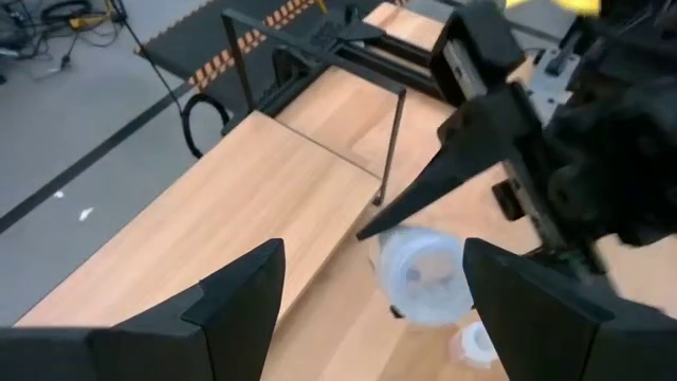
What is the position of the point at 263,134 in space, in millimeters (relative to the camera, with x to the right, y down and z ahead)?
(-95, -72, 422)

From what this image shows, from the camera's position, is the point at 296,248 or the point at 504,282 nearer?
the point at 504,282

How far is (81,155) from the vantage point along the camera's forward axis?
1.503m

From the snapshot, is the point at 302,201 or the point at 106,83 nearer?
the point at 302,201

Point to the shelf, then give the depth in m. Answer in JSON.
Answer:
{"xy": [307, 185], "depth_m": 0.384}

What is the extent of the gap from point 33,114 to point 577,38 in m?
2.165

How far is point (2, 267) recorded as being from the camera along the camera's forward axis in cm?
123.6

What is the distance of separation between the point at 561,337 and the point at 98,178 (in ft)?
5.715

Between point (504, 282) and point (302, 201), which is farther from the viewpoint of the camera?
point (302, 201)

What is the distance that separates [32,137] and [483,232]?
1997mm

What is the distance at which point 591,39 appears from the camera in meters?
0.531

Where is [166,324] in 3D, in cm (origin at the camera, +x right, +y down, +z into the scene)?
(-2.8, 2.1, 5.4)

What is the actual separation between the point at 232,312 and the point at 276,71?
0.541 meters

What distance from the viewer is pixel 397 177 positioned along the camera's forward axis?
44.3cm

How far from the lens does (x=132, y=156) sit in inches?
58.85

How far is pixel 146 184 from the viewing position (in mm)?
1416

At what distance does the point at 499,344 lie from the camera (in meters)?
0.086

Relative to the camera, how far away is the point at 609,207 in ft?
0.449
